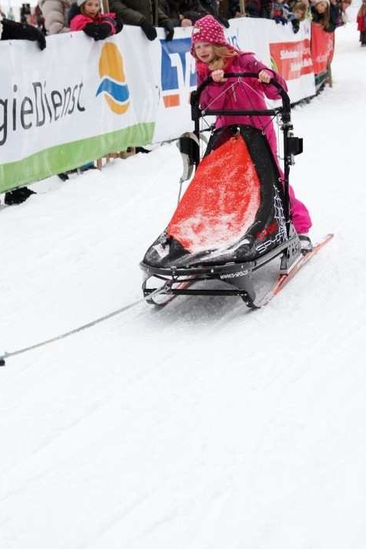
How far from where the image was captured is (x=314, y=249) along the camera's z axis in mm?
5214

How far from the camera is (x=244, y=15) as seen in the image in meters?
11.2

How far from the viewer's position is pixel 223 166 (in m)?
4.70

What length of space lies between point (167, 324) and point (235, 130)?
1314mm

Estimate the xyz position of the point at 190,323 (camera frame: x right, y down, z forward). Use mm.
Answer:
(41, 265, 4343)

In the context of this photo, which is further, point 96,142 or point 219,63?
point 96,142

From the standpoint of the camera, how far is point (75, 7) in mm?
7589

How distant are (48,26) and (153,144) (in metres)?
1.95

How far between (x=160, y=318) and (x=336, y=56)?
56.0ft

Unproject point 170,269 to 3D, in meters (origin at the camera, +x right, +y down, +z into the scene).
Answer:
(-0.07, -0.03, 4.24)

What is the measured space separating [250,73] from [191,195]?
816mm

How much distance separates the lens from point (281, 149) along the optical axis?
862 centimetres

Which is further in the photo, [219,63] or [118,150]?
[118,150]

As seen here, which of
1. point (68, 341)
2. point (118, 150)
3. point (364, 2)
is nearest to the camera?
point (68, 341)

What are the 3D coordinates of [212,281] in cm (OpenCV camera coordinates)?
(18, 4, 490)

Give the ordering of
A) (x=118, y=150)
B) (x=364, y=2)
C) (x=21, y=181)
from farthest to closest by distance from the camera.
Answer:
(x=364, y=2), (x=118, y=150), (x=21, y=181)

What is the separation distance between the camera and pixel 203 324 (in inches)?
170

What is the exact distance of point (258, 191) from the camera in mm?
4559

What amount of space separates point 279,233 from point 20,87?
121 inches

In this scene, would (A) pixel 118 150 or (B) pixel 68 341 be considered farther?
(A) pixel 118 150

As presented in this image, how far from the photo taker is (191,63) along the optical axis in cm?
943

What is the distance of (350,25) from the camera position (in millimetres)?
26456

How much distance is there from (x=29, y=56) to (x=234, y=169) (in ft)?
9.45
